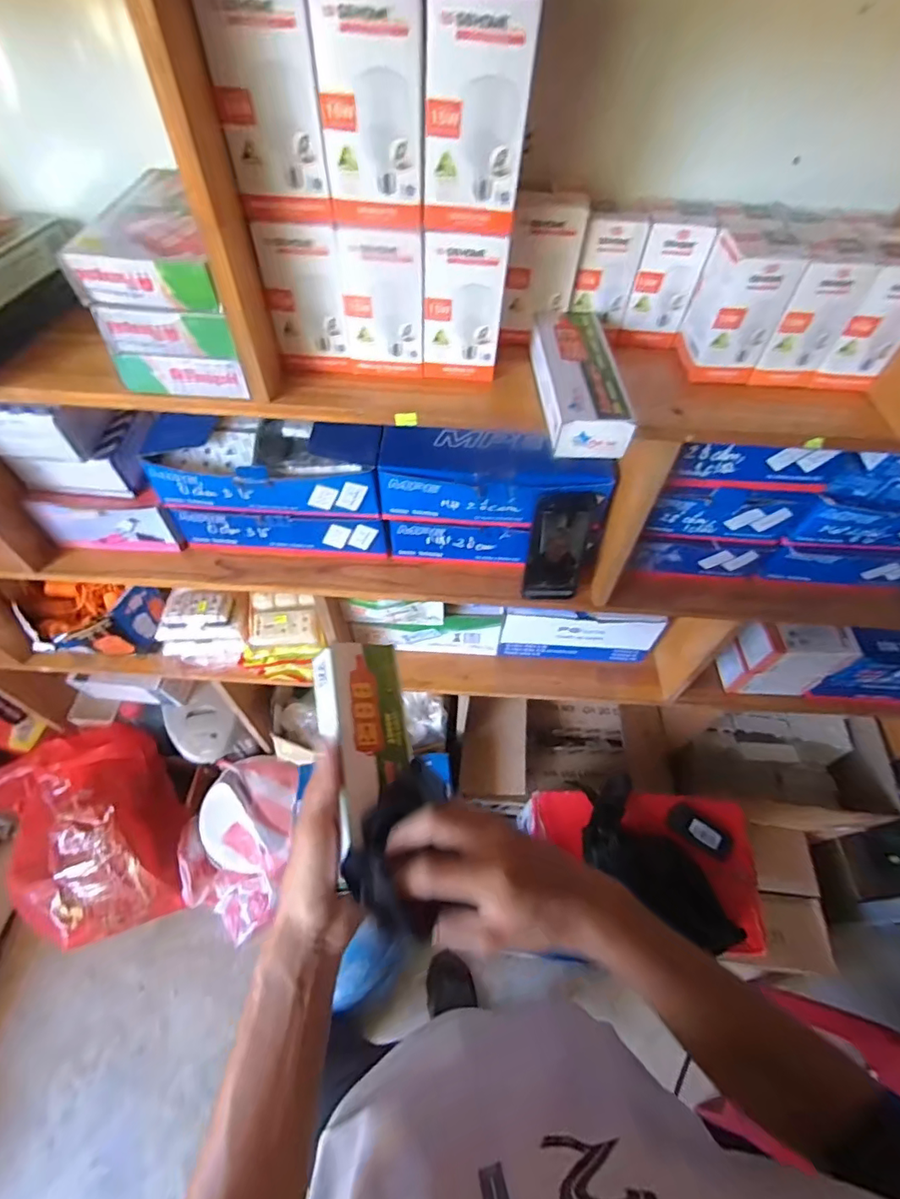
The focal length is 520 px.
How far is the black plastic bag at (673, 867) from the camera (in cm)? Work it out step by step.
Edges: (589, 816), (746, 935)
Real span across the view ≈ 32.4 cm
Apparent span = √((746 - 589)² + (935 - 816)²) = 197 px
Depth = focal length · real span / apparent span = 520 · 32.4 / 197 = 85.5 cm
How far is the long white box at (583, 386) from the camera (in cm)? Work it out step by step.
Edges: (562, 313), (599, 459)
Real span across the view ≈ 14.1 cm
Apparent span = √((599 - 562)² + (459 - 313)²) = 151 px
Depth = focal length · real span / apparent span = 520 · 14.1 / 151 = 48.6 cm
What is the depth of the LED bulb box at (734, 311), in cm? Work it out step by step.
Edges: (771, 221), (696, 382)
Real span across the view ≈ 17.0 cm
Apparent span = √((771 - 696)² + (382 - 221)²) = 178 px
Depth = focal length · real span / apparent span = 520 · 17.0 / 178 = 49.7 cm
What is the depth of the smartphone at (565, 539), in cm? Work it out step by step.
Edges: (571, 492), (551, 600)
Real span across the view ≈ 14.1 cm
Apparent span = √((571 - 551)² + (600 - 492)²) = 110 px
Depth = focal length · real span / apparent span = 520 · 14.1 / 110 = 66.7 cm
